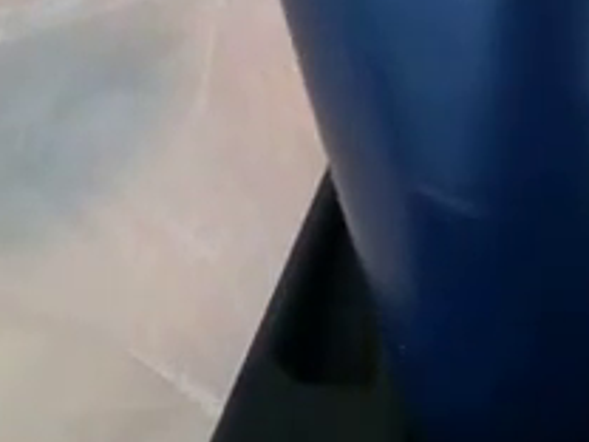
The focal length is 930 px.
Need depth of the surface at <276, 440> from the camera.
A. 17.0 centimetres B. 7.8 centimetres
B.
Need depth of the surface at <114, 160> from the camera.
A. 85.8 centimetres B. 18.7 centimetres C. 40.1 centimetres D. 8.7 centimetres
B.
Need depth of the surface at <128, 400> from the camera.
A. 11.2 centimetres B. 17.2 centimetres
B.
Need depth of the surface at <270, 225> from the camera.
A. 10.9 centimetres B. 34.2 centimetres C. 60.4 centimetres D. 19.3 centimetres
D.
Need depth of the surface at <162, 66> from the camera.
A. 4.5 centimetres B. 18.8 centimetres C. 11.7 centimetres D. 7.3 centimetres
B.
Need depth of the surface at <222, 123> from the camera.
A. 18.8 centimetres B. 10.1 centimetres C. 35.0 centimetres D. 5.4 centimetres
A.
